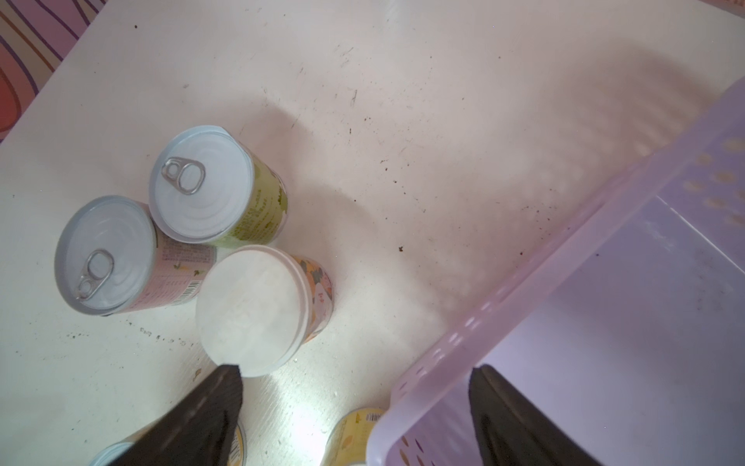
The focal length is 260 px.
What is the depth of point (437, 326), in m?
0.20
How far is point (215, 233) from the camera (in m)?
0.17
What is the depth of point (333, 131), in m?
0.24
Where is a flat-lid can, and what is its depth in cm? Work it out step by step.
Pixel: (253, 307)
Edge pixels: (221, 261), (298, 349)
Apparent size = √((298 − 221)² + (349 − 261)²) = 117 px
Real size ≈ 6.4 cm
Depth = focal length × real size / apparent size = 260 × 6.4 / 117 = 14.2 cm
